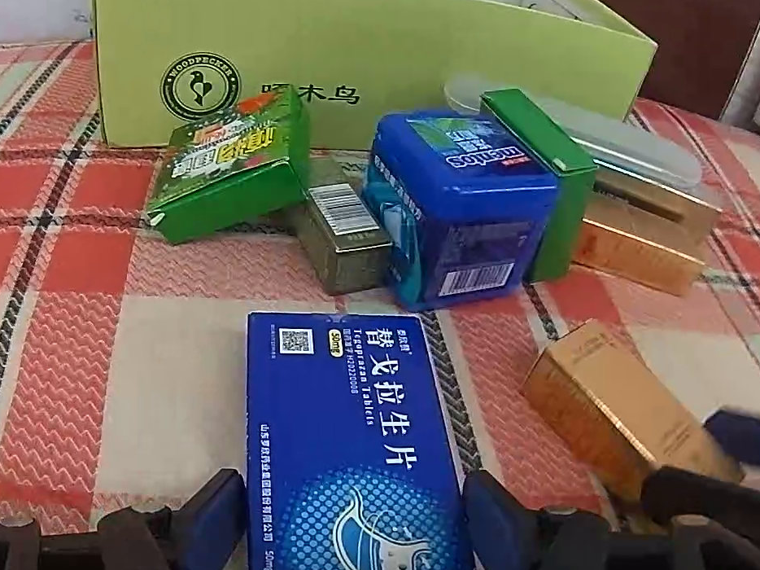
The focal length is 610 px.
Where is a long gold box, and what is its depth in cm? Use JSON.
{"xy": [648, 241], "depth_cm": 25.6}
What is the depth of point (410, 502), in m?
0.139
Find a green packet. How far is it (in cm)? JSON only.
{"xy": [233, 168], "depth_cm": 21.3}
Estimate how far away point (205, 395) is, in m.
0.185
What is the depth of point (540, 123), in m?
0.226
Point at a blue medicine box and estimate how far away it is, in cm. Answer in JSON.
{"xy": [355, 436], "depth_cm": 15.1}
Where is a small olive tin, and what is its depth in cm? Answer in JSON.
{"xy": [342, 241], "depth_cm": 21.0}
